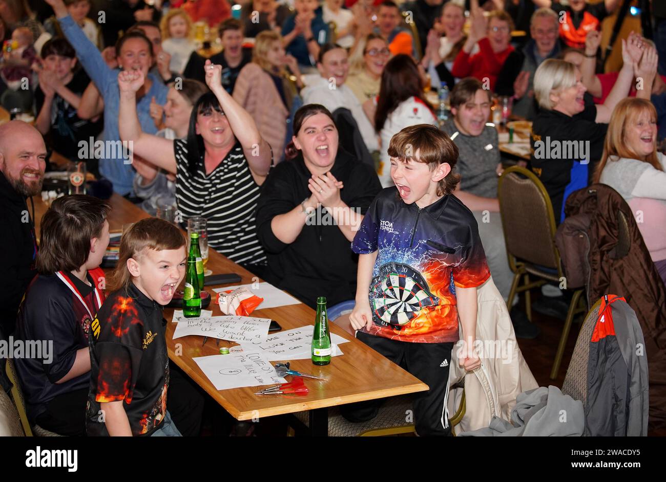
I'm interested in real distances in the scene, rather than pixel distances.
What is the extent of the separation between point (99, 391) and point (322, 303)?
2.38ft

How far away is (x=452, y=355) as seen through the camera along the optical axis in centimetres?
284

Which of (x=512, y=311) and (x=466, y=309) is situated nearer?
(x=466, y=309)

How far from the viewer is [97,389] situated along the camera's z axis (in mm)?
2209

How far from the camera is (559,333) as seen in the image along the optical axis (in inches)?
181

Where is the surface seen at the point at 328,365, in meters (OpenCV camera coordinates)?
(-0.02, 0.40, 2.45)

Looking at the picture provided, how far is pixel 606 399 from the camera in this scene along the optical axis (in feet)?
7.57

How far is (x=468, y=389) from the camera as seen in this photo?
109 inches

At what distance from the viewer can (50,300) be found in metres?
2.60

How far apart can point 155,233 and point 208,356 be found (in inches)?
17.4

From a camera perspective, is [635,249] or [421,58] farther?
[421,58]

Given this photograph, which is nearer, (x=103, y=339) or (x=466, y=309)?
(x=103, y=339)

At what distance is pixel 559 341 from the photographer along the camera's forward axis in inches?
172

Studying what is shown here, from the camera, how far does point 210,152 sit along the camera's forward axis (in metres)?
3.90

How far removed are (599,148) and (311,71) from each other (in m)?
4.62

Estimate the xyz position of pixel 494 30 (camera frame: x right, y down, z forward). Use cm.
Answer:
(154, -200, 729)

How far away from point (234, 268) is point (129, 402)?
1240 mm

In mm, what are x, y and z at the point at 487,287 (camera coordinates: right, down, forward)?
(578, 175, 2855)

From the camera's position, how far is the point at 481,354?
2775 millimetres

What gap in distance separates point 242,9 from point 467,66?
3686 mm

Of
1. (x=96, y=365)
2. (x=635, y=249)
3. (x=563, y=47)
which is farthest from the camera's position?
(x=563, y=47)

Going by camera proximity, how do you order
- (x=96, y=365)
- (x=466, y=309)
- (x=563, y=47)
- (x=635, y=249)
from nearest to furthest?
(x=96, y=365), (x=466, y=309), (x=635, y=249), (x=563, y=47)

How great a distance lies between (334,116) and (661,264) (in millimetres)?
2096
